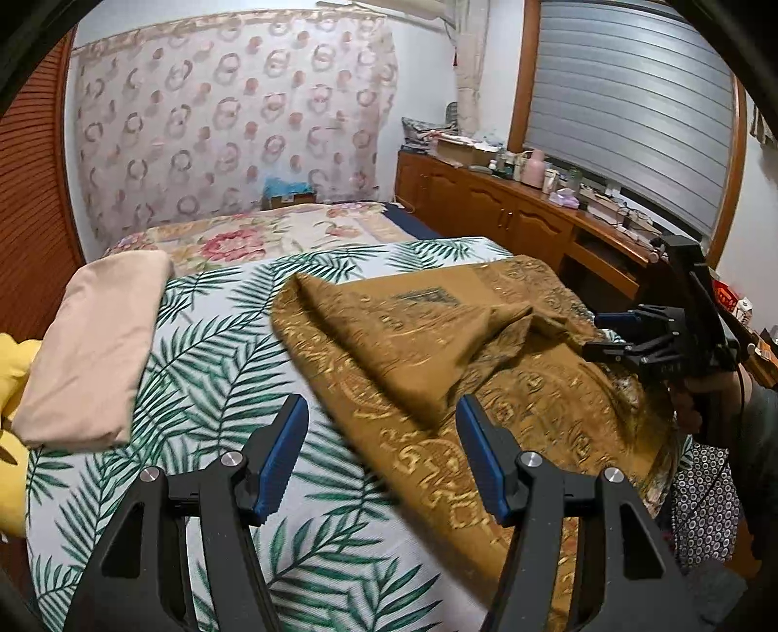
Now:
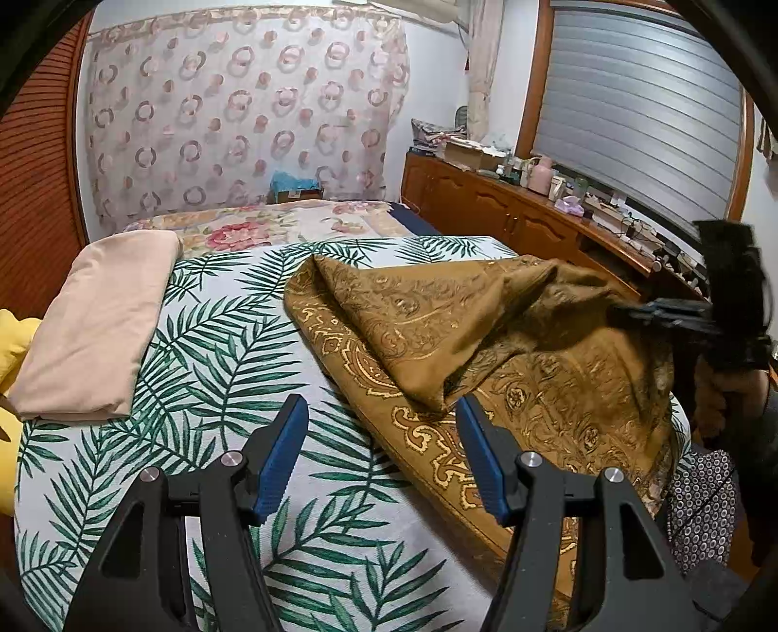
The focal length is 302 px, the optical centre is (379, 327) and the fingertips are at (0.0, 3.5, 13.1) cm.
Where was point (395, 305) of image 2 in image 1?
[380, 320]
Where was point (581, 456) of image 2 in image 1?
[574, 466]
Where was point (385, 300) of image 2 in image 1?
[371, 315]
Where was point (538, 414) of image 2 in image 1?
[529, 425]
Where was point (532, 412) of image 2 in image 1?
[523, 423]
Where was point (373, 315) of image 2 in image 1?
[360, 327]
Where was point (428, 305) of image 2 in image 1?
[412, 323]
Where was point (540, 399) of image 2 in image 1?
[532, 410]
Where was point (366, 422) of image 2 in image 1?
[357, 441]
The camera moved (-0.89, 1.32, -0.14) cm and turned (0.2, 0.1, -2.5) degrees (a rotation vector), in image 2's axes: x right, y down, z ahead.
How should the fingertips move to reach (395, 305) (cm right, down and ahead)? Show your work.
In image 1: (380, 320)
Lens distortion: small
Corrected for the turn = (380, 320) rotated by (-0.2, -0.1, 2.5) degrees = (380, 321)
Shift in y = 321 - 305 = 16 px
Pixels from centre = 321 - 327 = -6 px
Depth = (focal length * move down - pixels from centre * move ahead) / shift = (302 * 1.32 - (-6) * (-0.14)) / 16 = (398.64 - 0.84) / 16 = 397.8 / 16 = 24.9 cm
Right of the camera = (x - centre x) * depth / focal length = (395 - 379) * 24.9 / 302 = 1.3 cm
Down from the camera = (y - centre y) * depth / focal length = (305 - 327) * 24.9 / 302 = -1.8 cm
Offset = (right, down, depth) - fingertips = (1.3, -1.8, 24.9) - (0.0, 3.5, 13.1) = (1.3, -5.3, 11.8) cm
Is that point where the fingertips would close? no
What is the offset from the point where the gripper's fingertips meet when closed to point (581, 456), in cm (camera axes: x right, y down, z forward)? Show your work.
In image 1: (574, 466)
Lens distortion: too large to triangulate
Estimated depth ~ 16.4 cm
Right of the camera ~ 14.4 cm
Down from the camera ~ 9.2 cm
Offset = (right, down, depth) - fingertips = (14.4, 9.2, 16.4) - (0.0, 3.5, 13.1) = (14.4, 5.7, 3.3) cm
Is that point where the fingertips would close? no
